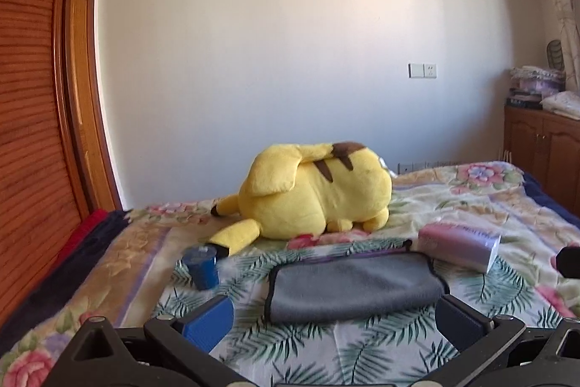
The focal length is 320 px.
Q: To put a marker next to the pink tissue pack on the side farthest from the blue cup, should it go on the left or right of the pink tissue pack in the photo?
A: right
Q: If a robot asked for the rightmost of the blue cup and the yellow plush picked the blue cup, did it make a mistake?
A: yes
Q: Which way should the wrist shift in the image, right or left, to go from hovering above the yellow plush to hovering above the pink tissue pack?
A: right
Q: If the robot collected items in top-down order as shown in the photo, which of the blue cup or the yellow plush would be collected earlier?
A: the yellow plush
